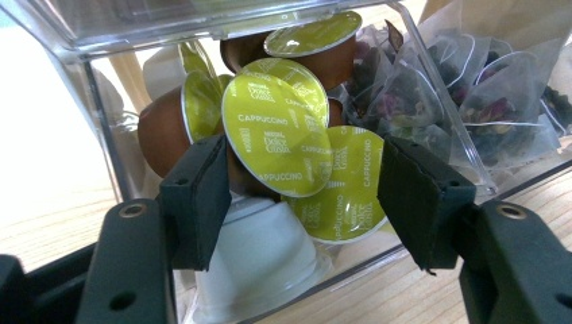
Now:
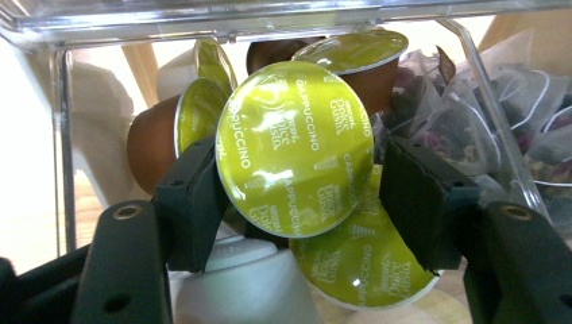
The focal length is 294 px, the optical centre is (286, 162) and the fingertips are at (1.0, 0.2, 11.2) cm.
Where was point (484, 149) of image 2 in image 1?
[430, 104]
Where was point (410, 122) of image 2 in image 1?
[370, 88]
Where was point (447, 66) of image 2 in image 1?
[395, 37]
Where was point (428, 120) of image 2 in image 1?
[384, 85]
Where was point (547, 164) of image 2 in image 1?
[476, 110]
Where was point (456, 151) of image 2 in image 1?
[409, 109]
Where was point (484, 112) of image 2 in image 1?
[427, 74]
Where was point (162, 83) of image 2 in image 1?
[150, 76]
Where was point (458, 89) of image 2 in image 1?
[405, 56]
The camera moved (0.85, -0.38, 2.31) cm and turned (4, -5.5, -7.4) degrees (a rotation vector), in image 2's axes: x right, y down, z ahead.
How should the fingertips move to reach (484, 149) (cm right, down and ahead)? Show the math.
Match in image 1: (430, 104)
Lens distortion: small
Without the rotation = (430, 104) rotated by (-4, 5.5, 7.4) degrees = (471, 144)
Parallax in x = 471 − 484 = -13 px
Pixels from centre = 471 − 286 = 185 px
Depth = (focal length × move right − pixels from centre × move ahead) / parallax = (294 × 0.85 − 185 × 2.31) / (-13) = (249.9 − 427.35) / (-13) = -177.45 / (-13) = 13.6 cm
Right of the camera = (x − centre x) × depth / focal length = (484 − 286) × 13.6 / 294 = 9.2 cm
Down from the camera = (y − centre y) × depth / focal length = (149 − 162) × 13.6 / 294 = -0.6 cm
Offset = (right, down, depth) − fingertips = (9.2, -0.6, 13.6) − (1.0, 0.2, 11.2) = (8.2, -0.8, 2.4) cm
Between the fingers? no
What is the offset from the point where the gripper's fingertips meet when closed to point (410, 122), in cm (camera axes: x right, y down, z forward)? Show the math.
Match in image 1: (370, 88)
Lens distortion: small
Without the rotation = (370, 88) rotated by (-4, 5.5, 7.4) degrees = (408, 121)
Parallax in x = 408 − 410 = -2 px, too small to triangulate
Depth by eye ≈ 14.7 cm
Right of the camera = (x − centre x) × depth / focal length = (410 − 286) × 14.7 / 294 = 6.2 cm
Down from the camera = (y − centre y) × depth / focal length = (122 − 162) × 14.7 / 294 = -2.0 cm
Offset = (right, down, depth) − fingertips = (6.2, -2.0, 14.7) − (1.0, 0.2, 11.2) = (5.2, -2.2, 3.5) cm
Between the fingers? no
